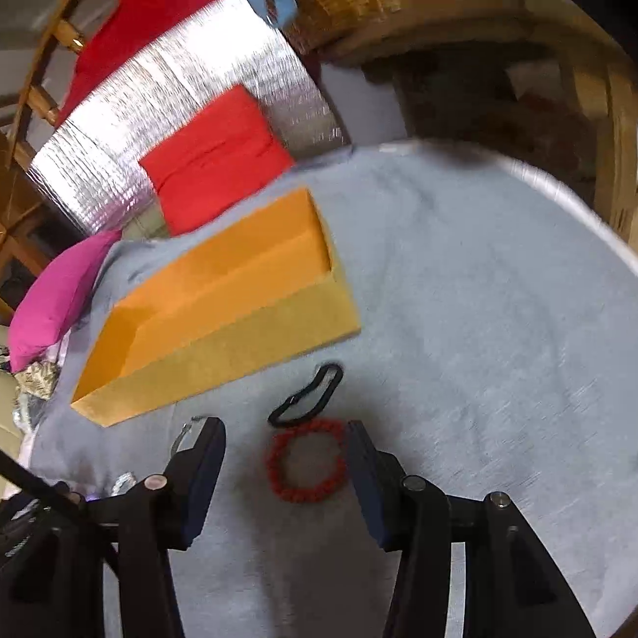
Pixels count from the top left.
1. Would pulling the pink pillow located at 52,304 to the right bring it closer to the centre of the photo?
yes
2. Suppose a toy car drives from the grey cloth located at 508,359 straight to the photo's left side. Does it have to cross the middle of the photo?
yes
